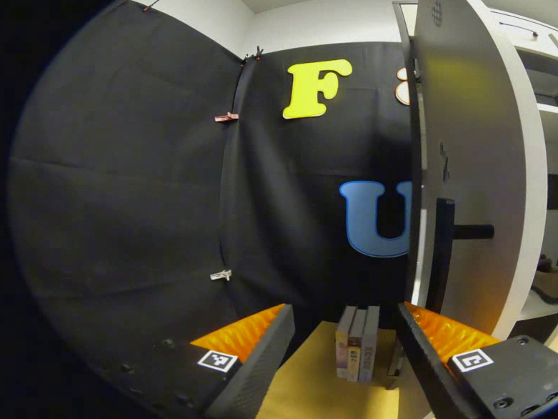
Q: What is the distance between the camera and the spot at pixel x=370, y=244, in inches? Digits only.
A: 31
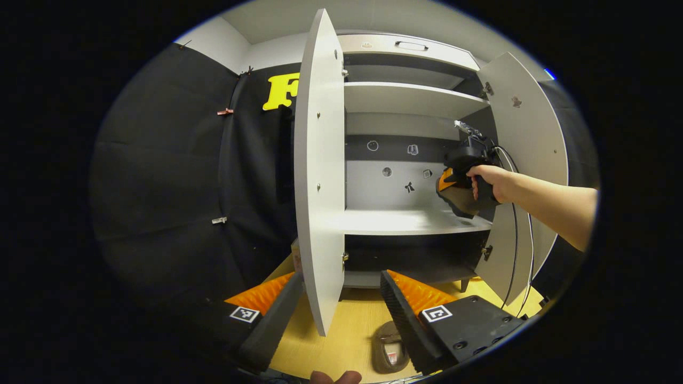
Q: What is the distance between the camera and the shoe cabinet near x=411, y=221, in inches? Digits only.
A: 18
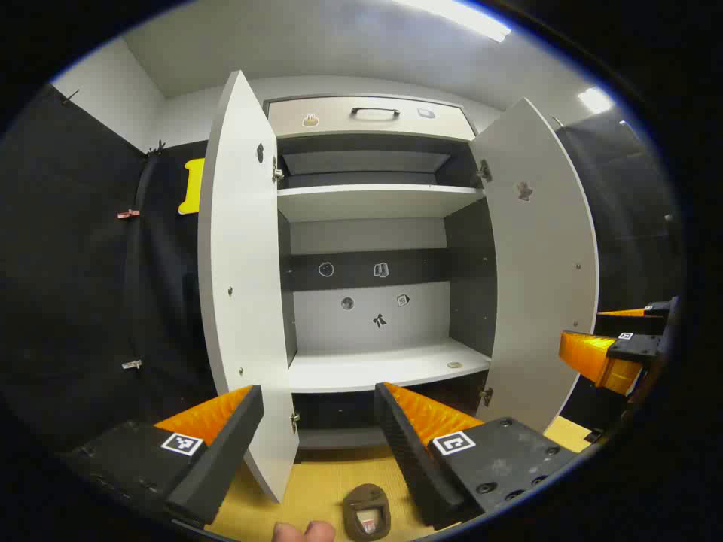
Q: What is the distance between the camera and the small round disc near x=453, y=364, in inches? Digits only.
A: 19
